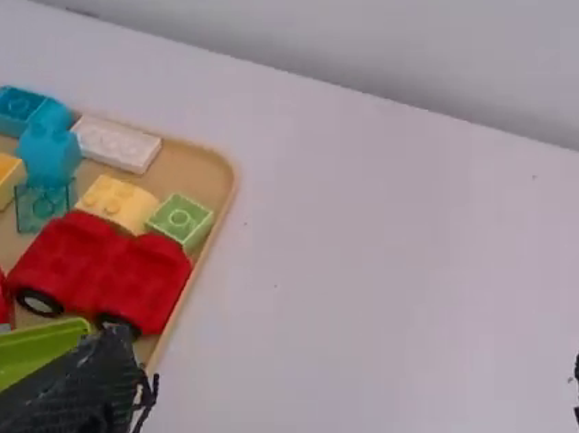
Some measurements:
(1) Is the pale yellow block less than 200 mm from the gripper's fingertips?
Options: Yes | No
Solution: No
